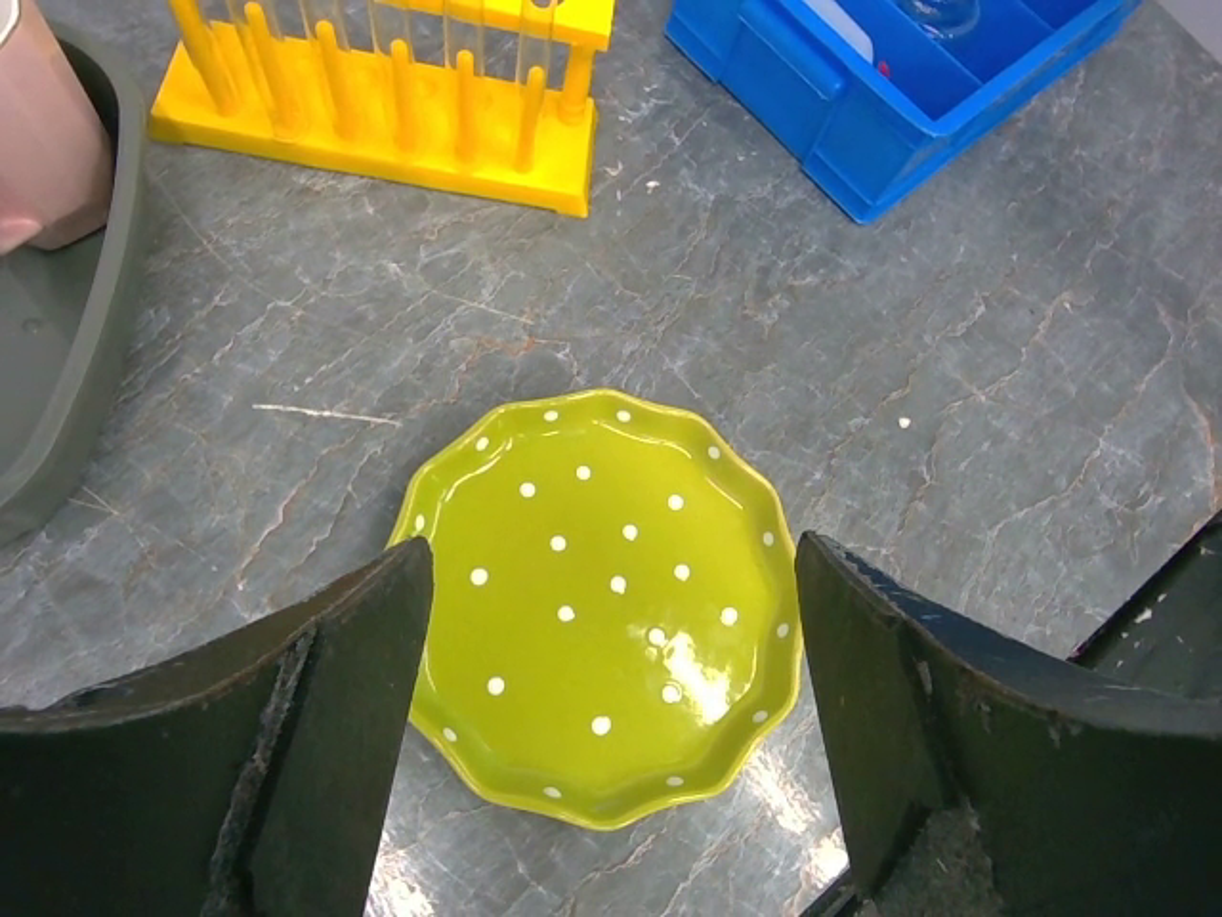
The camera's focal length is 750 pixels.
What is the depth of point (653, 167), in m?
0.452
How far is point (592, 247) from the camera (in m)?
0.424
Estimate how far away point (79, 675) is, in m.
0.307
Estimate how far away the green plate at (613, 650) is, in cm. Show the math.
Actual span ≈ 19.2 cm
Opposite edges: (576, 394), (622, 824)
Span in pixels = √((622 - 576)² + (824 - 394)²) = 432 px
Distance = focal length × actual span / span in pixels = 750 × 19.2 / 432 = 33.3 cm
